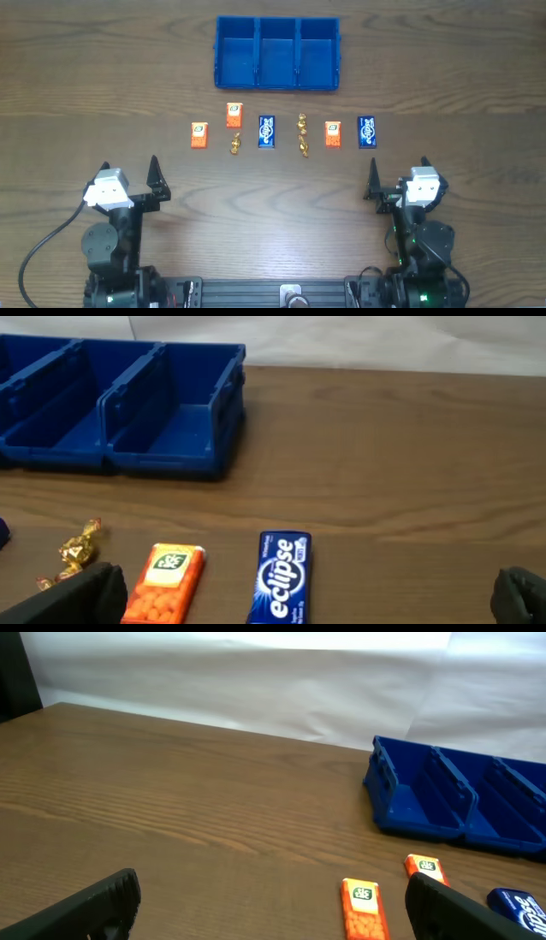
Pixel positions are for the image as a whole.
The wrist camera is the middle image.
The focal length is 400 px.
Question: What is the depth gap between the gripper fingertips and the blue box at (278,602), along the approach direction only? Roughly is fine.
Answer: 4 in.

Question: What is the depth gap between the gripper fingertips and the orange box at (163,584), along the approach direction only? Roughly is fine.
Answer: 5 in.

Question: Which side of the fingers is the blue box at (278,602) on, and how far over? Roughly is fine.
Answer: 1 in left.

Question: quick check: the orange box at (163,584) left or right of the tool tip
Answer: Left.

